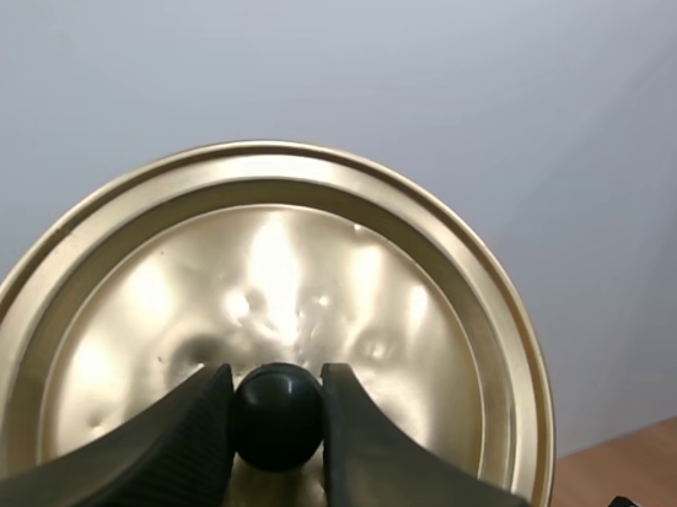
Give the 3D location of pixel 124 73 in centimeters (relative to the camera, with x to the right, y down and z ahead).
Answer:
(-16.8, -14.2, 37.2)

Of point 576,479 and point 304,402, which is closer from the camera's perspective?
point 304,402

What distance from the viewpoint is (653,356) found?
2.290ft

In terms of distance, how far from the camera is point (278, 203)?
169 mm

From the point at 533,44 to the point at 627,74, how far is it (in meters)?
0.140

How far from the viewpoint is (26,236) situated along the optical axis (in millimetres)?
388

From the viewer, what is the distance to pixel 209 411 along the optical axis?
103 millimetres

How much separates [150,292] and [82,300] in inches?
0.84

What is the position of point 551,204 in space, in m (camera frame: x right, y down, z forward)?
(0.250, -0.058, 0.566)

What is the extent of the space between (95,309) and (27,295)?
0.019m

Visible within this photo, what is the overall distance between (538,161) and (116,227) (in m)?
0.499

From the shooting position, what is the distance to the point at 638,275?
64.9 centimetres

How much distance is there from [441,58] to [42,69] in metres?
0.343

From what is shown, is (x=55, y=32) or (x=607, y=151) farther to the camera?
(x=607, y=151)

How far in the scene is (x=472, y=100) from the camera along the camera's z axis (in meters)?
0.490

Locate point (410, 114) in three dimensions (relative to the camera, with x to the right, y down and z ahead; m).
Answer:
(0.071, -0.135, 0.471)

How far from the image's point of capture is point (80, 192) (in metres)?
0.390

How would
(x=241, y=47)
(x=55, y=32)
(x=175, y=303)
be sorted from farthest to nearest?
(x=241, y=47) → (x=55, y=32) → (x=175, y=303)

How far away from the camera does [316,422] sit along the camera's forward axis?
0.398ft

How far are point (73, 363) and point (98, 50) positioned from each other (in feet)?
0.995

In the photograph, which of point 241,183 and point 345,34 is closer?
point 241,183

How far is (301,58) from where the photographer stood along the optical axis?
41.7cm

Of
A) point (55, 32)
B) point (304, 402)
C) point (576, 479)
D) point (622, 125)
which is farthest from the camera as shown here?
point (576, 479)
